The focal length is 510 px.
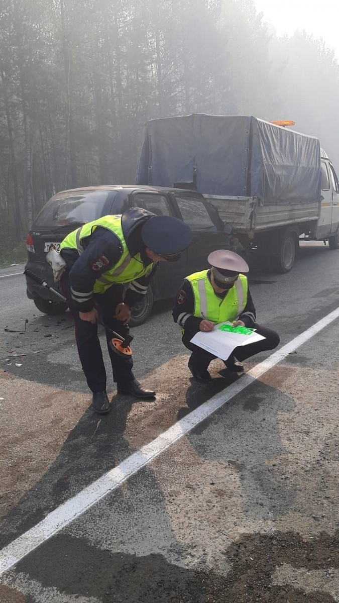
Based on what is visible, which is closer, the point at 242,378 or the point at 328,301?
the point at 242,378

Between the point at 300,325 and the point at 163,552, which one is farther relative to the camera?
the point at 300,325

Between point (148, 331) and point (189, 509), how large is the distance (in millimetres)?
3588

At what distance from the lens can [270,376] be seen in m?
4.46

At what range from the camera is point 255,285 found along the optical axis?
9070 millimetres

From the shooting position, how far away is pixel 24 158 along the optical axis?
28219 mm

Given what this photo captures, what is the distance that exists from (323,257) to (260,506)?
36.3 feet

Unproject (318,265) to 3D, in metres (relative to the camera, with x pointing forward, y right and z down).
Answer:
(11.39, 3.34, -0.81)

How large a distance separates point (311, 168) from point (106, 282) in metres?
9.16

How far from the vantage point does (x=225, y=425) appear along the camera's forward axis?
352 cm

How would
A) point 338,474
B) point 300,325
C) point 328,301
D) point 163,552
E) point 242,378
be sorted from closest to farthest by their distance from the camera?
point 163,552 → point 338,474 → point 242,378 → point 300,325 → point 328,301

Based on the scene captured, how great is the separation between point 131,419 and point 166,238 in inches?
53.6

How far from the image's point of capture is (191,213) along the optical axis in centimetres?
730

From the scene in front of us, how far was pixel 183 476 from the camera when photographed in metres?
2.88

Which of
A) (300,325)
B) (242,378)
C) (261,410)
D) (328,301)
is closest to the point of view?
(261,410)

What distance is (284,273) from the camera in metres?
10.3

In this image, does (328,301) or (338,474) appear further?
(328,301)

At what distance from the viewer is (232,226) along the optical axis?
8711 millimetres

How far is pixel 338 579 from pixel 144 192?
5122 mm

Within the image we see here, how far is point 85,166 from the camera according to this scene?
106ft

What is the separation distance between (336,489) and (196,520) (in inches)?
31.9

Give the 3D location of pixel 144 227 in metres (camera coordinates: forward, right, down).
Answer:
(3.23, -0.16, -0.47)

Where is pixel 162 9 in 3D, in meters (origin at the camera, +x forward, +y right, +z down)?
(34.75, -0.45, -19.99)
